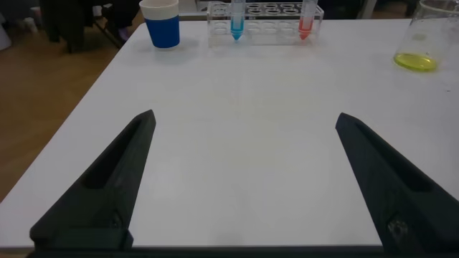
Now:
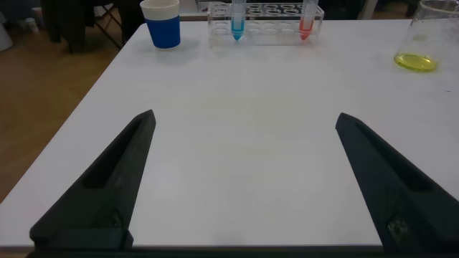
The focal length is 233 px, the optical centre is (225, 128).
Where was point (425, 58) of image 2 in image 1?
[425, 57]
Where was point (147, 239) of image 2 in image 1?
[147, 240]
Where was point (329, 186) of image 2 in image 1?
[329, 186]
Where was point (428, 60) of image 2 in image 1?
[428, 60]
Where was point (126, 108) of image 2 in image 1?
[125, 108]
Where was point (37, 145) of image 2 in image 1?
[36, 145]
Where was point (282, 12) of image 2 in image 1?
[282, 12]
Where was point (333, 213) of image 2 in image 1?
[333, 214]
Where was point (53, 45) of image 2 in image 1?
[52, 45]
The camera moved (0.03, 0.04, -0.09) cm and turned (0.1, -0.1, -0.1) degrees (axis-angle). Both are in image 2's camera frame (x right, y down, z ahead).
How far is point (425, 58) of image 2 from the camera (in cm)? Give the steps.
Match in image 1: (425, 57)
Lens distortion: small
With the camera's turn undone = (425, 57) rotated by (-0.1, 0.1, 0.1) degrees = (426, 58)
Shift in x = 426 − 425 = 1 px, too small to triangulate
Depth by eye ≈ 40.7 cm
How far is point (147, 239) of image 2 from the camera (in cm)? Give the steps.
Match in image 1: (147, 240)
Lens distortion: small
With the camera's turn undone = (147, 240) rotated by (-0.1, 0.1, 0.1) degrees = (147, 240)
Shift in y = 240 − 239 = 1 px, too small to triangulate
Depth by eye ≈ 21.2 cm
